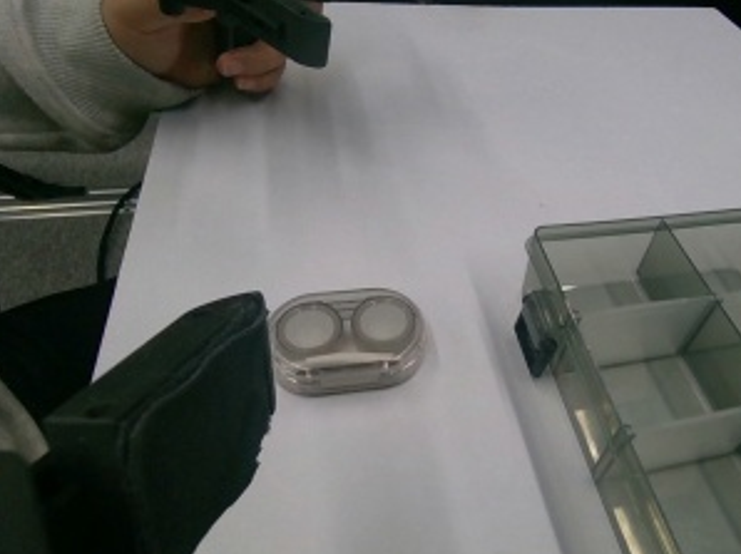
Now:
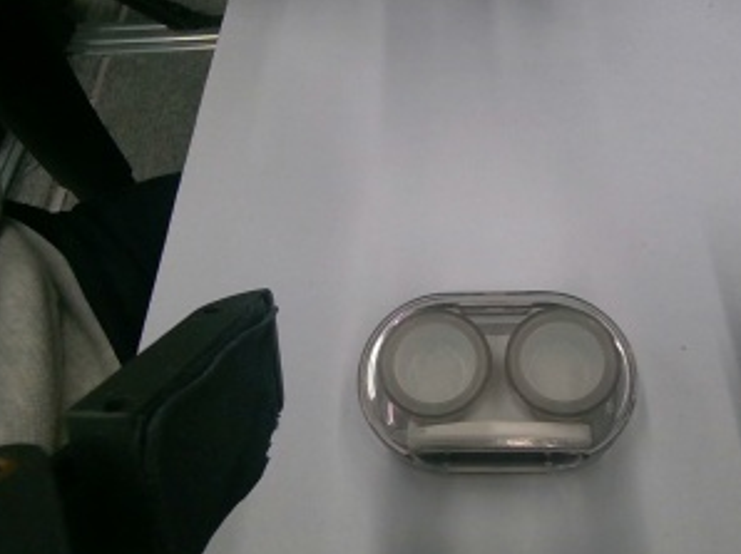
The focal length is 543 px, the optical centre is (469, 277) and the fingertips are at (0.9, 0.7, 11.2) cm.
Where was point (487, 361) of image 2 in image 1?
[340, 325]
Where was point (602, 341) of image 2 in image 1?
[406, 311]
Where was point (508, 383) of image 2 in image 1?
[353, 336]
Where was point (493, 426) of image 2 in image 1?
[346, 355]
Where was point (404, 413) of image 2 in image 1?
[292, 353]
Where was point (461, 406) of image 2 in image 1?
[326, 348]
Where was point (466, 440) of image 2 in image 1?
[330, 362]
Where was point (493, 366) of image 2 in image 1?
[344, 328]
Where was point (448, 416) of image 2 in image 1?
[319, 352]
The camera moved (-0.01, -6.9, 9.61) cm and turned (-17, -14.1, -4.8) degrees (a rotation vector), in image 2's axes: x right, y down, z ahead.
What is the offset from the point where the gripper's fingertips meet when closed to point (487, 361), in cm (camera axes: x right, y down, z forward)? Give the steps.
In image 1: (340, 325)
Lens distortion: small
Corrected for the turn = (340, 325) rotated by (17, 14.1, 4.8) degrees = (479, 157)
Disparity in y = 157 - 361 = -204 px
Pixels from centre = 157 - 277 = -120 px
Depth = (focal length * move down - pixels from centre * move ahead) / disparity = (543 * (-6.9) - (-120) * 9.61) / (-204) = (-3746.7 - (-1153.2)) / (-204) = -2593.5 / (-204) = 12.7 cm
Right of the camera = (x - centre x) * depth / focal length = (487 - 469) * 12.7 / 543 = 0.4 cm
Down from the camera = (y - centre y) * depth / focal length = (361 - 277) * 12.7 / 543 = 2.0 cm
Offset = (right, down, depth) - fingertips = (0.4, 2.0, 12.7) - (0.9, 0.7, 11.2) = (-0.5, 1.3, 1.5) cm
Would the fingertips close on that exact spot? maybe
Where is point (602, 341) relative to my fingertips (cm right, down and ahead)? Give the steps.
In image 1: (406, 311)
Lens distortion: small
Corrected for the turn = (406, 311) rotated by (17, 14.1, 4.8) degrees = (546, 147)
Disparity in y = 147 - 341 = -194 px
Pixels from centre = 147 - 277 = -130 px
Depth = (focal length * move down - pixels from centre * move ahead) / disparity = (543 * (-6.9) - (-130) * 9.61) / (-194) = (-3746.7 - (-1249.3)) / (-194) = -2497.4 / (-194) = 12.9 cm
Right of the camera = (x - centre x) * depth / focal length = (602 - 469) * 12.9 / 543 = 3.2 cm
Down from the camera = (y - centre y) * depth / focal length = (341 - 277) * 12.9 / 543 = 1.5 cm
Offset = (right, down, depth) - fingertips = (3.2, 1.5, 12.9) - (0.9, 0.7, 11.2) = (2.3, 0.8, 1.7) cm
Would the fingertips close on that exact spot? maybe
